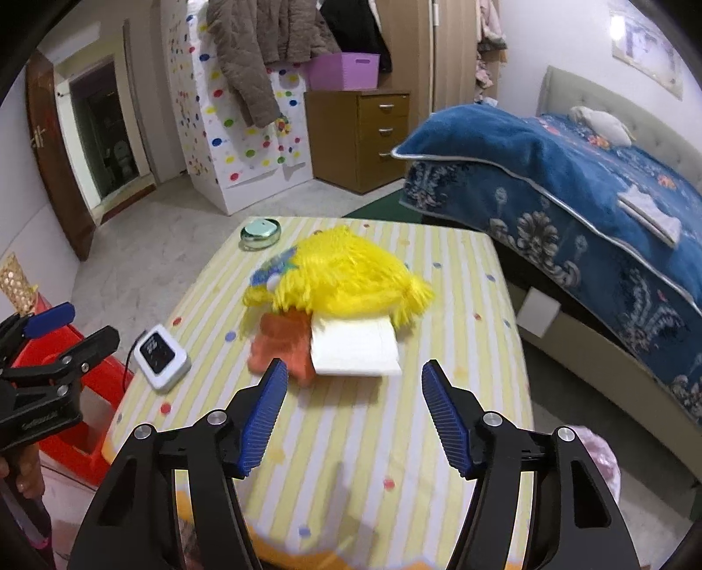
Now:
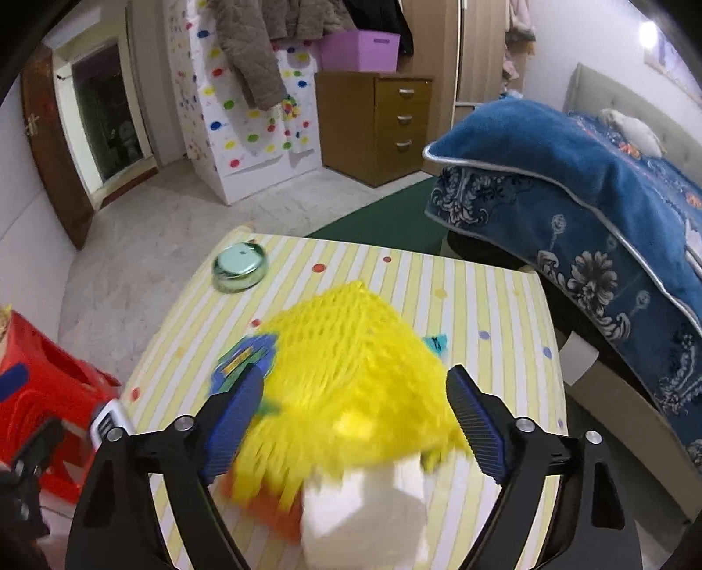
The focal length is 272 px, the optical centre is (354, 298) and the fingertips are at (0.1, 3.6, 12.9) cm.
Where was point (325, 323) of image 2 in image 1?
[324, 244]
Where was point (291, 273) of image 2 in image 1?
[299, 237]
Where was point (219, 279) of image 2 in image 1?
[245, 241]
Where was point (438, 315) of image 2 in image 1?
[402, 254]
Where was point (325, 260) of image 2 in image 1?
[322, 228]
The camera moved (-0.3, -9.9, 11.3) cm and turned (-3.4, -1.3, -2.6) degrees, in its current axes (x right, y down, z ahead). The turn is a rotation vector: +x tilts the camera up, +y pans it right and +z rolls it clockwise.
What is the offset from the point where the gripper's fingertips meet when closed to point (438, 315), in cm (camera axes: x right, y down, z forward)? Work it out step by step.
In image 1: (402, 254)
Lens distortion: small
Without the rotation = (402, 254) rotated by (3.4, 1.3, 2.6) degrees = (411, 239)
Parallax in y = 239 - 315 = -76 px
Pixels from centre = 239 - 298 = -59 px
Depth = (focal length * move down - pixels from centre * move ahead) / parallax = (272 * (-9.9) - (-59) * 11.3) / (-76) = (-2692.8 - (-666.7)) / (-76) = -2026.1 / (-76) = 26.7 cm
Right of the camera ≈ 8.5 cm
Down from the camera ≈ 1.8 cm
Offset = (right, down, depth) - fingertips = (8.5, 1.8, 26.7) - (0.1, 3.6, 12.9) = (8.4, -1.8, 13.8) cm
Between the fingers? no
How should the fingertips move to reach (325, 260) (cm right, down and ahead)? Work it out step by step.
In image 1: (322, 228)
Lens distortion: small
Without the rotation = (322, 228) rotated by (3.4, 1.3, 2.6) degrees = (331, 209)
Parallax in y = 209 - 260 = -51 px
Pixels from centre = 209 - 298 = -89 px
Depth = (focal length * move down - pixels from centre * move ahead) / parallax = (272 * (-9.9) - (-89) * 11.3) / (-51) = (-2692.8 - (-1005.7)) / (-51) = -1687.1 / (-51) = 33.1 cm
Right of the camera = (x - centre x) * depth / focal length = (325 - 354) * 33.1 / 272 = -3.5 cm
Down from the camera = (y - centre y) * depth / focal length = (260 - 298) * 33.1 / 272 = -4.6 cm
Offset = (right, down, depth) - fingertips = (-3.5, -4.6, 33.1) - (0.1, 3.6, 12.9) = (-3.6, -8.2, 20.2) cm
Between the fingers? no
